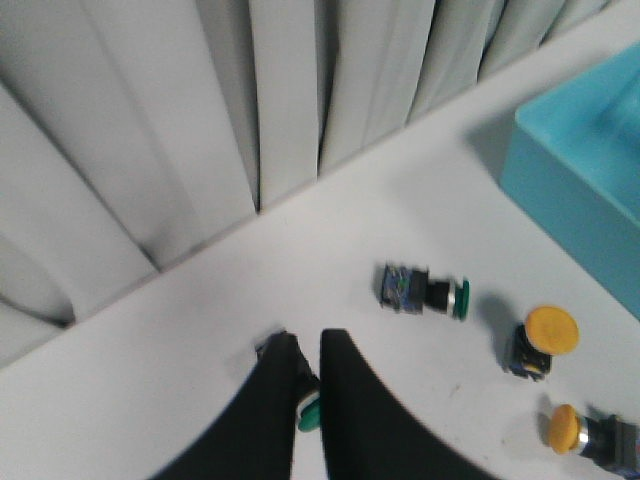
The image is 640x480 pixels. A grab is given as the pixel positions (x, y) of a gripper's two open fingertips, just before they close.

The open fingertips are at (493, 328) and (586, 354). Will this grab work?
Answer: Yes

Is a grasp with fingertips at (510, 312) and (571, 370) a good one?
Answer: Yes

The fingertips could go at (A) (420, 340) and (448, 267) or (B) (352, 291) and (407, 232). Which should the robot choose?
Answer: A

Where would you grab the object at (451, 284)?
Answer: [[413, 326], [431, 269]]

